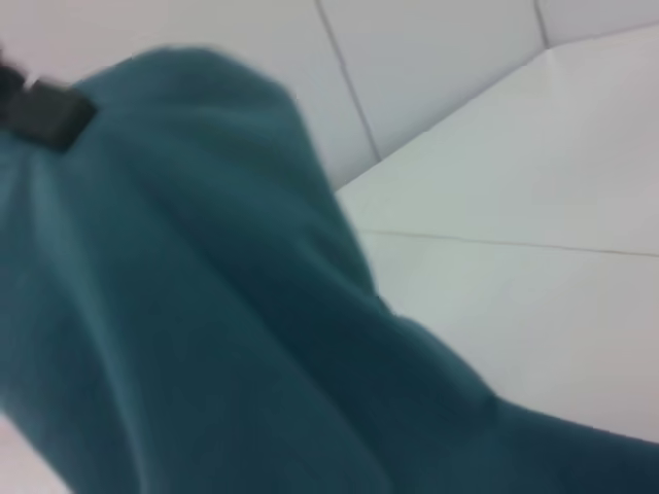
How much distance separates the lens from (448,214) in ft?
1.968

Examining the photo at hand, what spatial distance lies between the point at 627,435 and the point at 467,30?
808 mm

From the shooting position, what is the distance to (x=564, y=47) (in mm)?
1037

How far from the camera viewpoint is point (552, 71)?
936 mm

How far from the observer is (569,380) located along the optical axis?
33.0 centimetres

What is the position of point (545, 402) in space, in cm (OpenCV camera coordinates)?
(10.7, 7.9, 32.3)

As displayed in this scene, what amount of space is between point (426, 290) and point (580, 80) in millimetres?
506

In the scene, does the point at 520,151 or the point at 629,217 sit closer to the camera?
the point at 629,217

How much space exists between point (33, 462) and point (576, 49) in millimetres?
933

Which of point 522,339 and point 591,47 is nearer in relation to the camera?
point 522,339

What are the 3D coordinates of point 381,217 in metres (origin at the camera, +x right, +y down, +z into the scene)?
(0.049, -0.034, 0.665)

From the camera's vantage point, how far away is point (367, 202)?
2.397 ft

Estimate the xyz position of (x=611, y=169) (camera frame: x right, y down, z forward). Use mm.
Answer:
(241, -71, 552)

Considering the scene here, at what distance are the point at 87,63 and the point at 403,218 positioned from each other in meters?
0.382

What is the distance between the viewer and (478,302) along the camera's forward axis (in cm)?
43.6

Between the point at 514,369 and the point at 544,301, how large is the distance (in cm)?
7.1

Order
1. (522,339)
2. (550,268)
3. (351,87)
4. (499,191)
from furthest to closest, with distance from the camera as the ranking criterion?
(351,87), (499,191), (550,268), (522,339)

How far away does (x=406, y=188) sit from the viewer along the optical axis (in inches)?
28.27

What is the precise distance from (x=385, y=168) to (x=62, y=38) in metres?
0.406

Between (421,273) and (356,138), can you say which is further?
(356,138)

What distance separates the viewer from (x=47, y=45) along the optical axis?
2.175 feet

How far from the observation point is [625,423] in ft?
0.956

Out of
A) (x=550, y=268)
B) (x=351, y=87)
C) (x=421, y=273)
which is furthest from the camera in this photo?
(x=351, y=87)
